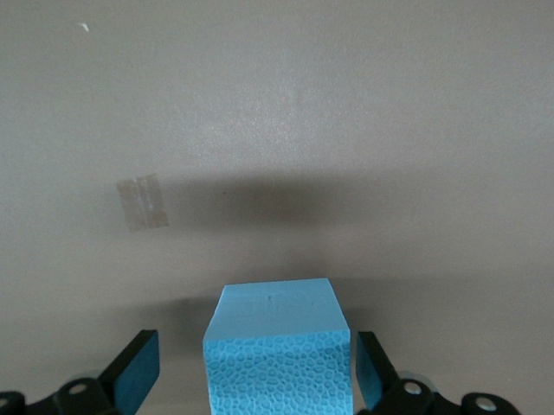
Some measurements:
Prompt: In camera terms, does the TCP go up or down to point at the blue block at pixel (278, 336)?
Options: down | up
Response: up

Prompt: teleop check: sideways distance from claw to the blue block at pixel (278, 336), in cm?
Response: 1.0 cm right

Prompt: camera to the blue block at pixel (278, 336) distance pls
Options: 2.9 cm | 13.7 cm | 1.3 cm | 6.3 cm
Response: 13.7 cm

